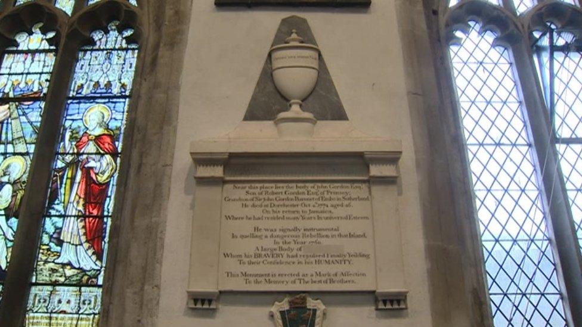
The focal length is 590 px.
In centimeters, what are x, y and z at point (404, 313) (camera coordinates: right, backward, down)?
(79, -411, 104)

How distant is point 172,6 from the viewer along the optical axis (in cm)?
534

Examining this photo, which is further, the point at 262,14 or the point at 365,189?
the point at 262,14

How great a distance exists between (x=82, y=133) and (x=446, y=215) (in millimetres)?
3236

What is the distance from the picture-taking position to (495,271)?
4.77 metres

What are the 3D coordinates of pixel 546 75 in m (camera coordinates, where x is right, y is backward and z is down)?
(2.42, -5.62, -0.83)

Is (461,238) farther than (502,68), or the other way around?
(502,68)

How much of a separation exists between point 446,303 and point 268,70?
2.32 metres

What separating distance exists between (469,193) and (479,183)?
0.28 meters

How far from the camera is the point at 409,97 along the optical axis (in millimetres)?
4859

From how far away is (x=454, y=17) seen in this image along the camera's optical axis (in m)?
5.79

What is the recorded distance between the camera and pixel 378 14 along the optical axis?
17.3 feet

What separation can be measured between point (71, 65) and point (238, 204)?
2500 mm

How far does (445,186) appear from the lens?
4.56 meters

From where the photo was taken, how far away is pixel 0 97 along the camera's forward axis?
5.58 metres

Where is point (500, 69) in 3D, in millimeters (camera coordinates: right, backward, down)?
(2009, -5695, -905)

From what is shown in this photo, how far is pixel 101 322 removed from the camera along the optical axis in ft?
14.1

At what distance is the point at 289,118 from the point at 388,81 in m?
0.95

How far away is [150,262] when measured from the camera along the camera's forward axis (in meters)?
4.29

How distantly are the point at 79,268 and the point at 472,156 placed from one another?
3.46m
